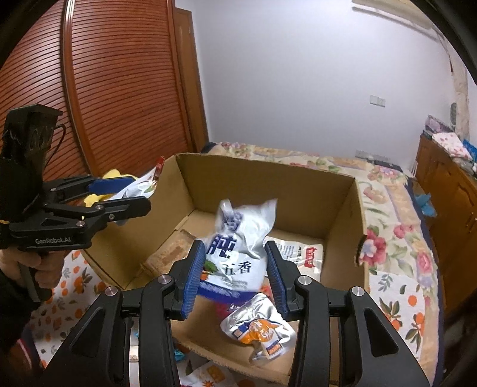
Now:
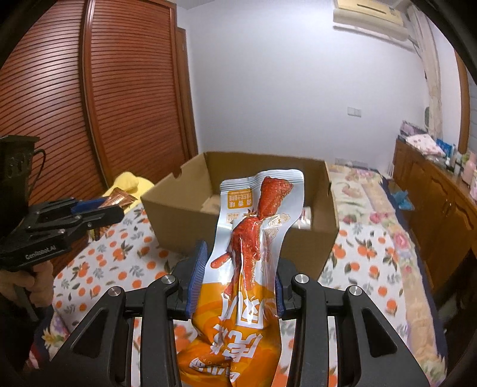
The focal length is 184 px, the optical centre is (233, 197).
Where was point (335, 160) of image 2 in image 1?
[355, 153]
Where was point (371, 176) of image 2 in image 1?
[396, 176]
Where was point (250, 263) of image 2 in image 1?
moved
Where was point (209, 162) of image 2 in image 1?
[184, 169]
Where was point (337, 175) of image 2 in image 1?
[358, 173]
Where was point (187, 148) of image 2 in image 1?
[191, 138]
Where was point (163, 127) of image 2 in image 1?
[161, 115]
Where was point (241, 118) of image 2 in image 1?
[253, 103]
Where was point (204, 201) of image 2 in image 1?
[180, 221]
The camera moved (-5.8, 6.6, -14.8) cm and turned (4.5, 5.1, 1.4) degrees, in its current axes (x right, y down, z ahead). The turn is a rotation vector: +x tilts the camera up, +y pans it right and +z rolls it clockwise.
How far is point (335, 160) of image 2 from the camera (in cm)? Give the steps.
In image 1: (355, 153)
Lens distortion: too large to triangulate
Depth ≈ 187.2 cm
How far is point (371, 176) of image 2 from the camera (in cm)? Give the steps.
In image 1: (396, 176)
Lens distortion: too large to triangulate
Depth ≈ 109.3 cm
